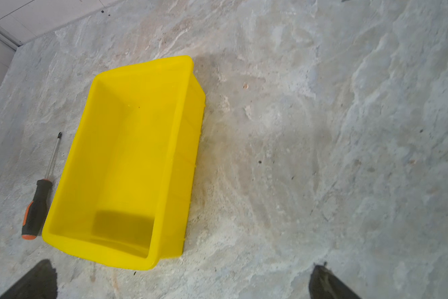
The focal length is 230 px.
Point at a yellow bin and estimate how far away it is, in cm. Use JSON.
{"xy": [115, 222], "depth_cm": 34.2}
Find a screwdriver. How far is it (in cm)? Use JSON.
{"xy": [36, 210], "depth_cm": 39.8}
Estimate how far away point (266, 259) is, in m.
0.243
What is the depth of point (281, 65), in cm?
31.9
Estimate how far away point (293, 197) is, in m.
0.254
